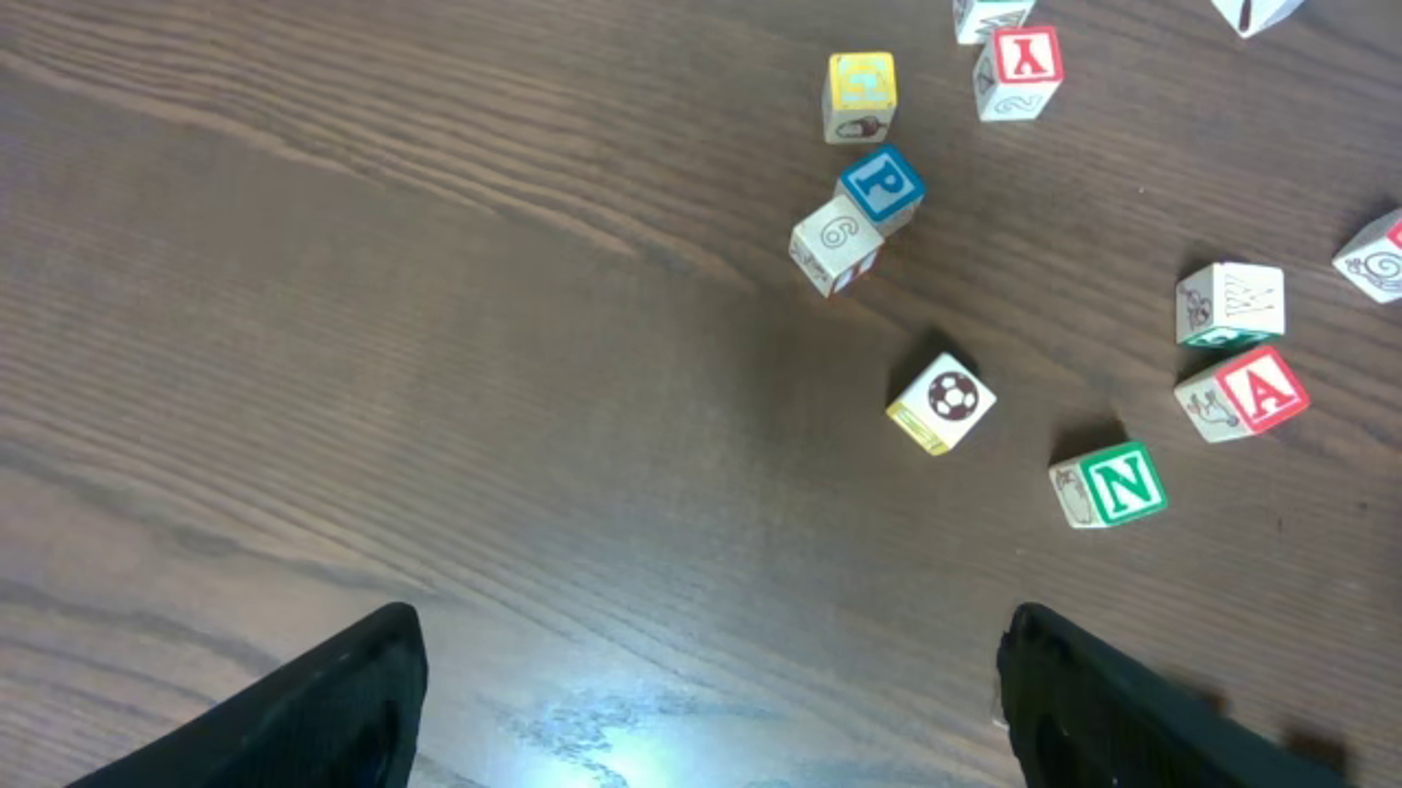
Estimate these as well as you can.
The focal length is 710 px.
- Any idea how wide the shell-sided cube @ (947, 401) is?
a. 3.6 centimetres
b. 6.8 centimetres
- a. 3.6 centimetres
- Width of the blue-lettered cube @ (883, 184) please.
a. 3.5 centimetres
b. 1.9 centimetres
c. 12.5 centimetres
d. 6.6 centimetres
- a. 3.5 centimetres
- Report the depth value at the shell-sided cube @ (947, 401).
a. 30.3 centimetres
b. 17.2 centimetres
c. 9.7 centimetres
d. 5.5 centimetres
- a. 30.3 centimetres
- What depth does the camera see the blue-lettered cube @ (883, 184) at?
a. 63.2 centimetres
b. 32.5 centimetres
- b. 32.5 centimetres
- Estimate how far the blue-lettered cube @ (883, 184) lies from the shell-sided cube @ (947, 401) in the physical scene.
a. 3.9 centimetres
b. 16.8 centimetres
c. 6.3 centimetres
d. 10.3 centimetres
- d. 10.3 centimetres
